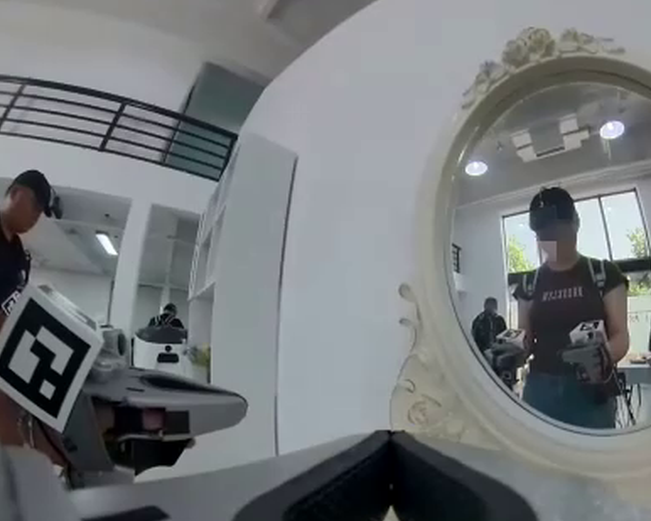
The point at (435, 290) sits 38.9 cm from the camera.
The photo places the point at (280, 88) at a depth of 225.2 cm.
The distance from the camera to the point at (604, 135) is 24.4 cm.
